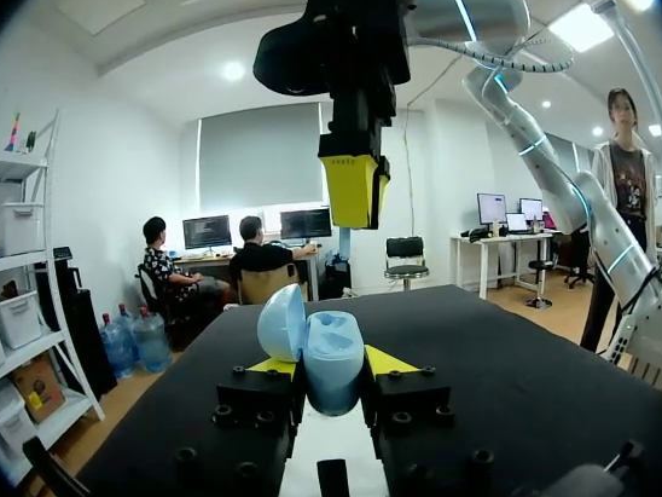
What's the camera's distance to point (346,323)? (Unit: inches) About 4.4 in.
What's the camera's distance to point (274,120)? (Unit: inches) Point (274,120) sits about 108.0 in away.
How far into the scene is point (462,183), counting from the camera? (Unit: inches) Roughly 105.6 in from the viewpoint.
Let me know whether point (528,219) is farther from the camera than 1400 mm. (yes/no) Yes.
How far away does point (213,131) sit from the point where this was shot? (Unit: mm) 2713 mm.
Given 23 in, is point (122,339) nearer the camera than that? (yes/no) No.
